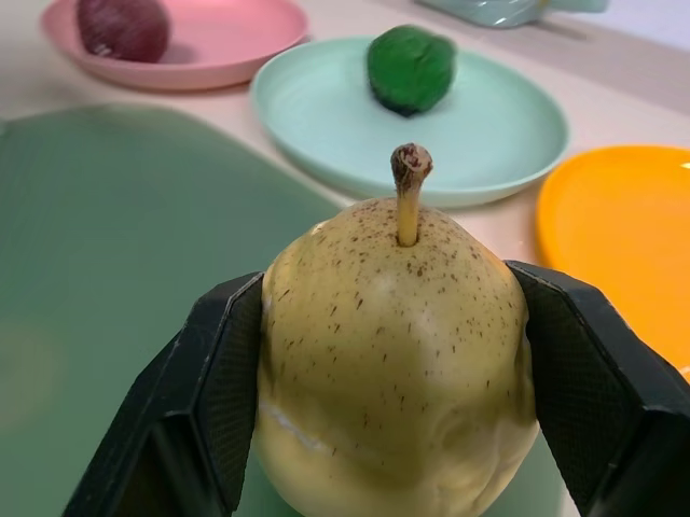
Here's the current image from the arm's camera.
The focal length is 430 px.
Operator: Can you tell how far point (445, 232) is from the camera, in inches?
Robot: Approx. 3.2 in.
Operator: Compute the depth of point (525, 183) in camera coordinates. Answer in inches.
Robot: Approx. 8.5 in.
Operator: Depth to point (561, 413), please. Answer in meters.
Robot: Approx. 0.074 m.
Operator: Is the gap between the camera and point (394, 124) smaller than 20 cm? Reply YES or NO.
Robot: NO.
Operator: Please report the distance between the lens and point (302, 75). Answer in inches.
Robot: Approx. 12.0 in.
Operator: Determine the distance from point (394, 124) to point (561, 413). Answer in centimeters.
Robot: Approx. 23.8 cm.
